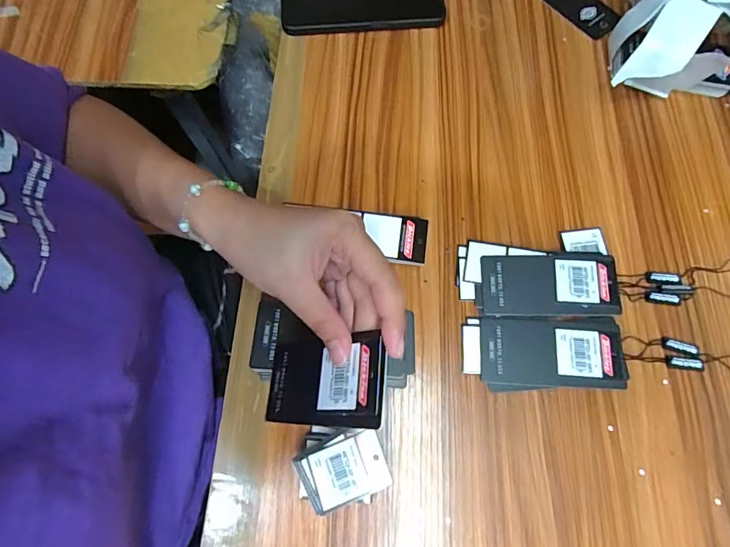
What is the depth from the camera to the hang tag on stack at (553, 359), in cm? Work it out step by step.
Edge pixels: (479, 354), (623, 354)
True size across the line of sight ≈ 11.1 cm
Size in pixels = 623 − 479 = 144 px
Focal length ≈ 450 px
Distance from the camera = focal length × true size ÷ size in pixels = 450 × 11.1 ÷ 144 = 34.7 cm
